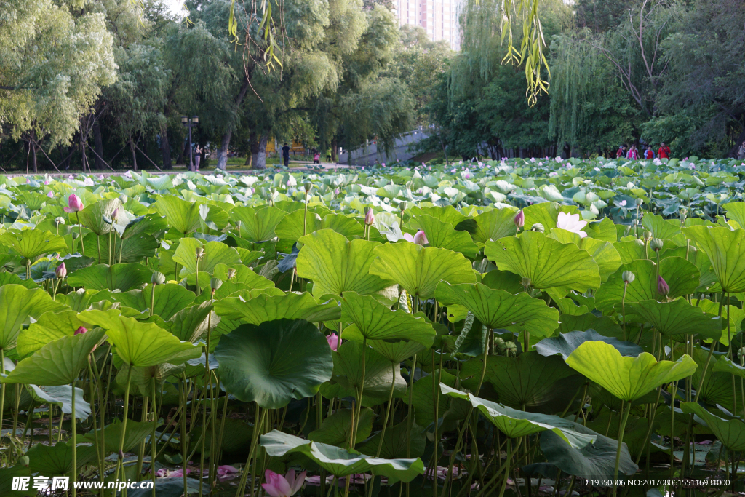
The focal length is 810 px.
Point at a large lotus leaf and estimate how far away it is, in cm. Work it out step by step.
Location: (341, 458)
Edges: (259, 440), (422, 473)
Span in the image = sqrt((422 - 259)^2 + (473 - 440)^2) = 166 px
Physical span: about 50.0 cm
Distance from the camera = focal length * physical span / span in the image = 810 * 50.0 / 166 = 244.0 cm
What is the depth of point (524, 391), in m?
2.52
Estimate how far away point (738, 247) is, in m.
2.53
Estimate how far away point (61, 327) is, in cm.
249.3
